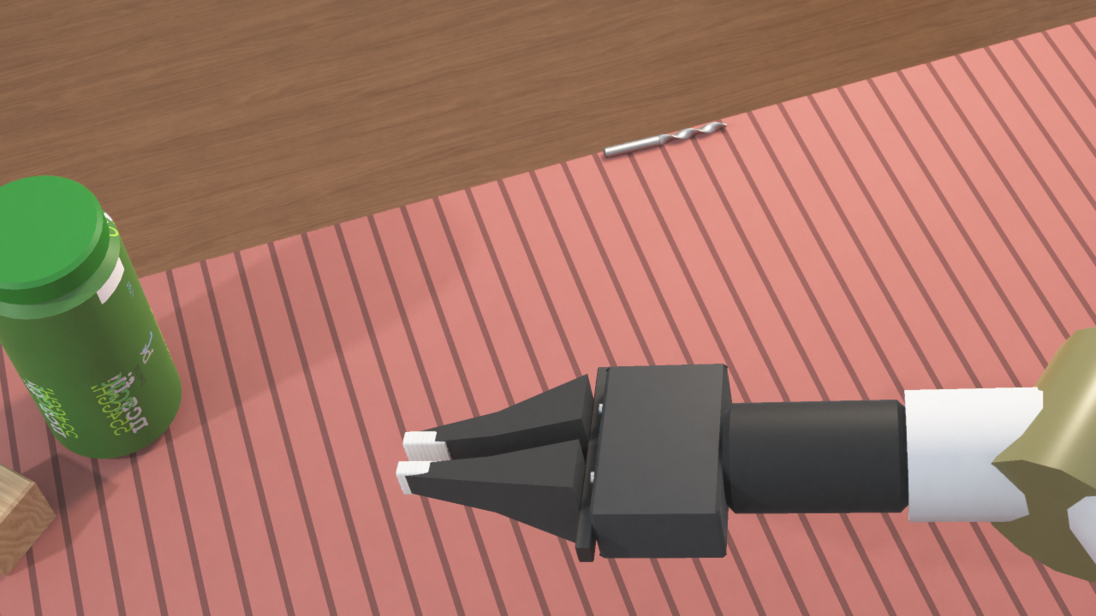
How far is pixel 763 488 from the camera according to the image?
587mm

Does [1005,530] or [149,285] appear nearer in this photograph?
[1005,530]

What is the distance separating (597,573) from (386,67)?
4.433 feet

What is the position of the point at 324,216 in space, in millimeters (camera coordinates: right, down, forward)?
(-266, -109, 1847)

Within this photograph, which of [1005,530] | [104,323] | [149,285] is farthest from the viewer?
[149,285]

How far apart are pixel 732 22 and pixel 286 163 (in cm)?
59.9

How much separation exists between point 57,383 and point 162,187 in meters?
1.215

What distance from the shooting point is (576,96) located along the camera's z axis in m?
1.944

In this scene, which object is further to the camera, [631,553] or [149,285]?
[149,285]

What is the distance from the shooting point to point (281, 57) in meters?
1.999

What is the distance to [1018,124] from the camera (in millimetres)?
871

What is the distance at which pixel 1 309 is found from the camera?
2.175 ft

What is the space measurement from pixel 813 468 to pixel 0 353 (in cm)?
44.4

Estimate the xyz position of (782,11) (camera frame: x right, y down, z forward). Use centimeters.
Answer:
(30.3, -38.4, 201.7)

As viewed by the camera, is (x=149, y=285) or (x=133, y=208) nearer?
(x=149, y=285)

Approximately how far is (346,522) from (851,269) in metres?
0.293

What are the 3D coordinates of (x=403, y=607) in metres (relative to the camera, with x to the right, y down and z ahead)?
(-0.066, 0.138, 0.716)

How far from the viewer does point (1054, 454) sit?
0.547 metres

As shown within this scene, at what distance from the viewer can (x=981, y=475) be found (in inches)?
22.28

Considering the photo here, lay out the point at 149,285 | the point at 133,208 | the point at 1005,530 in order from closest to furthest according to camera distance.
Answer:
1. the point at 1005,530
2. the point at 149,285
3. the point at 133,208

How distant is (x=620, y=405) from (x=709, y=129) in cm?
29.6

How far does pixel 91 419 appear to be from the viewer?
0.730 metres

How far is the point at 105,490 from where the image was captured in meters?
0.757
